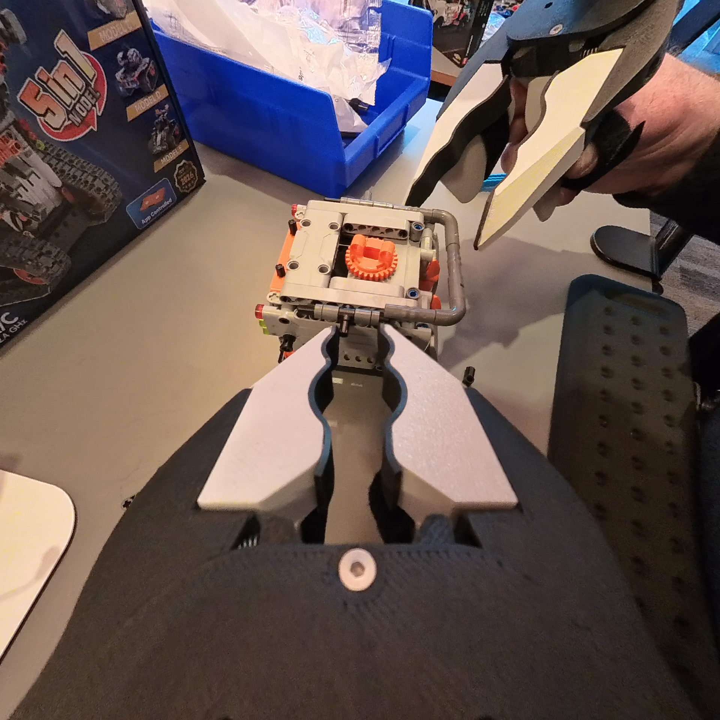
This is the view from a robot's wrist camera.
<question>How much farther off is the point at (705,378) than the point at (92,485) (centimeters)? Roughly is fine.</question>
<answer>4 centimetres</answer>
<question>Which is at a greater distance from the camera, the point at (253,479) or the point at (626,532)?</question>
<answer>The point at (626,532)</answer>
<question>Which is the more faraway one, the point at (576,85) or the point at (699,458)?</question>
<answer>The point at (699,458)</answer>
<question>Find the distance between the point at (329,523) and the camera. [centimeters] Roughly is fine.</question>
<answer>20 centimetres</answer>
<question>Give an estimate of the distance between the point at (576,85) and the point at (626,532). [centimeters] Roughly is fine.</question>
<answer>25 centimetres</answer>
